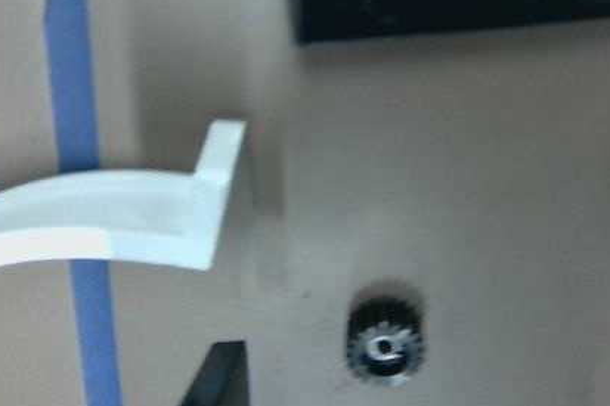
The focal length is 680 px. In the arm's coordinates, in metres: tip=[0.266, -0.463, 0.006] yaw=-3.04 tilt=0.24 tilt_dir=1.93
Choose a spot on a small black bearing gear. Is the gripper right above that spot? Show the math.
Small black bearing gear: pixel (384, 334)
Spot straight below the gripper: (426, 290)
Error right in the picture ≈ -0.012 m
Error up in the picture ≈ -0.009 m
Picture right, in the arm's axes = (cos(yaw), sin(yaw)) = (cos(-3.04), sin(-3.04)) = (-0.995, -0.101)
Picture up, in the arm's axes = (-sin(yaw), cos(yaw)) = (0.101, -0.995)
Move = error right × picture right + error up × picture up = -0.012 × (-0.995, -0.101) + (-0.009) × (0.101, -0.995) = (0.011, 0.010) m
Goal = tip + move = (0.266, -0.463) + (0.011, 0.010) = (0.277, -0.453) m
Distance to move = √(0.011² + 0.010²) = 0.015 m
Lined up (within 0.02 m)? 0.015 < 0.02, so yes
